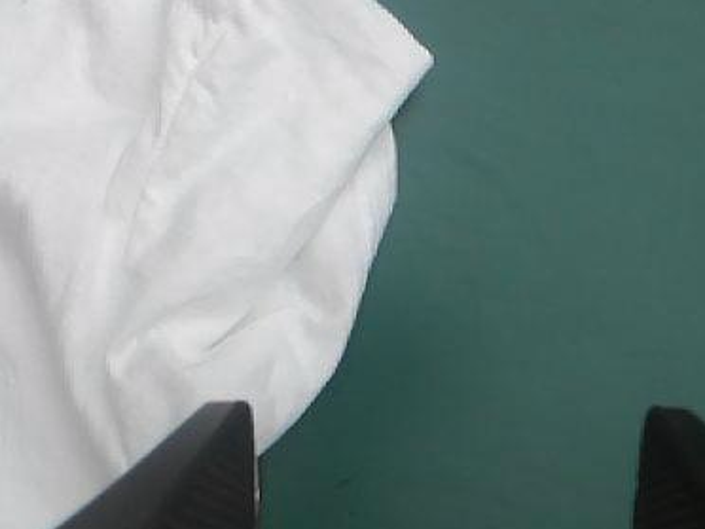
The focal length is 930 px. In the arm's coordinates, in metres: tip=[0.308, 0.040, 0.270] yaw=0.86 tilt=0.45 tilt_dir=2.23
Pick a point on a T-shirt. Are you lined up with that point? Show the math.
T-shirt: at (63, 194)
Spot straight below the gripper: (380, 365)
Gap right in the image ≈ -0.102 m
Gap up in the image ≈ 0.052 m
Image right, in the arm's axes = (cos(yaw), sin(yaw)) = (cos(0.86), sin(0.86)) = (0.652, 0.758)
Image up, in the arm's axes = (-sin(yaw), cos(yaw)) = (-0.758, 0.652)
Move = gap right · image right + gap up · image up = -0.102 · (0.652, 0.758) + 0.052 · (-0.758, 0.652) = (-0.106, -0.043) m
New position = tip + move = (0.308, 0.040) + (-0.106, -0.043) = (0.202, -0.003) m
Length of the move = √((-0.106)² + (-0.043)²) = 0.114 m
Lined up (within 0.02 m)? 0.114 ≥ 0.02, so no
